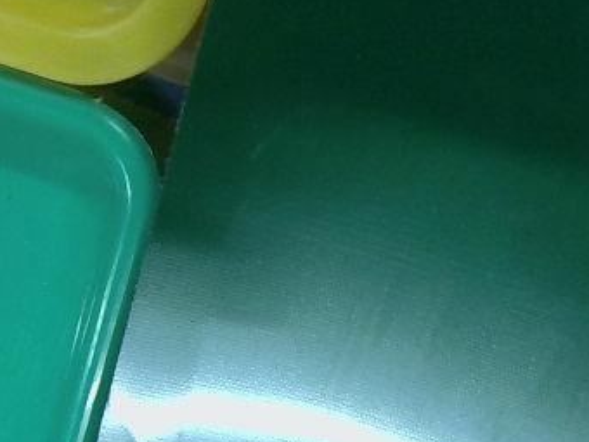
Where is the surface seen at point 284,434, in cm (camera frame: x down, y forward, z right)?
(5.3, 19.9, -0.2)

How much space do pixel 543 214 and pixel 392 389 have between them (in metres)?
0.056

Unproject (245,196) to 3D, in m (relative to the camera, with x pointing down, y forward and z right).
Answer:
(-0.006, 0.190, -0.011)

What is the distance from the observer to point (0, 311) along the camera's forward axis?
0.912 feet

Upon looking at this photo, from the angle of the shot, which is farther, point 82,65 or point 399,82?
point 82,65

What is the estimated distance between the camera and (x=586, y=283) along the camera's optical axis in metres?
0.183

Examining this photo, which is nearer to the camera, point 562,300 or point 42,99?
point 562,300

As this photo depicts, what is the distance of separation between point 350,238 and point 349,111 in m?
0.029

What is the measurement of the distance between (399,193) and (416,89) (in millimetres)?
24

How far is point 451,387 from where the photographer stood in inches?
7.54

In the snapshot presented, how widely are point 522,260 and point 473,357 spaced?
0.087ft

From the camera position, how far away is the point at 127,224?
243 mm

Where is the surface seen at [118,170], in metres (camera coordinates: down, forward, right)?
(-0.014, 0.241, -0.050)

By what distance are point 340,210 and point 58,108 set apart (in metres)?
0.096

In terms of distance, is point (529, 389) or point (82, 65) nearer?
point (529, 389)

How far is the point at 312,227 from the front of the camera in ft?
0.621

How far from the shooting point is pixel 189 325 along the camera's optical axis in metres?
0.197

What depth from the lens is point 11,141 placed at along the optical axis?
0.864ft

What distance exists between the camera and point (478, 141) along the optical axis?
7.13 inches

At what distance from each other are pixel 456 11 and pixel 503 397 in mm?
91

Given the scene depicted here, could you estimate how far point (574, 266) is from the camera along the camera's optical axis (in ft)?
0.600
